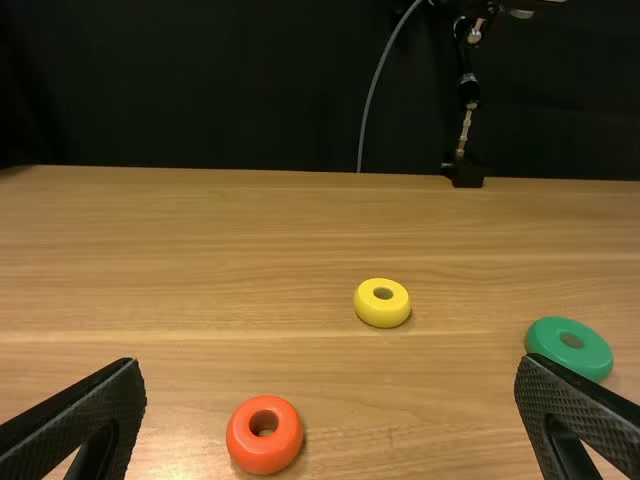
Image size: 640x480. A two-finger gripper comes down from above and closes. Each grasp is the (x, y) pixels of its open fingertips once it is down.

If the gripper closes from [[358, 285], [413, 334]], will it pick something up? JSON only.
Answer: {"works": true}

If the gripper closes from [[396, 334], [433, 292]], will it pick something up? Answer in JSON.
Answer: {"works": false, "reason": "slips"}

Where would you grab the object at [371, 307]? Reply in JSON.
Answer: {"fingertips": [[340, 301], [421, 317]]}

